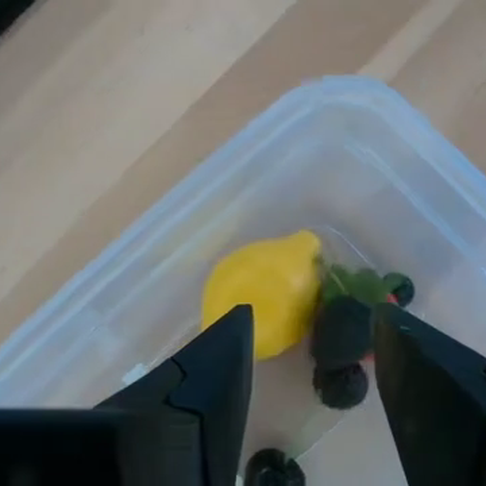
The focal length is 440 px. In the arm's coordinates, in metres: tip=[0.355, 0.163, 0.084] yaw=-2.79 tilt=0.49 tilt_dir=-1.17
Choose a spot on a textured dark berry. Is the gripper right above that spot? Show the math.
Textured dark berry: pixel (340, 385)
Where the gripper would land: (294, 319)
Offset right in the image ≈ 0.017 m
Offset up in the image ≈ -0.024 m
Image right, in the arm's axes = (cos(yaw), sin(yaw)) = (cos(-2.79), sin(-2.79)) = (-0.939, -0.344)
Image up, in the arm's axes = (-sin(yaw), cos(yaw)) = (0.344, -0.939)
Move = offset right · image right + offset up · image up = 0.017 · (-0.939, -0.344) + (-0.024) · (0.344, -0.939) = (-0.024, 0.017) m
Target = tip + move = (0.355, 0.163) + (-0.024, 0.017) = (0.331, 0.180) m
Length of the move = √((-0.024)² + 0.017²) = 0.029 m
Lined up (within 0.02 m)? 0.029 ≥ 0.02, so no
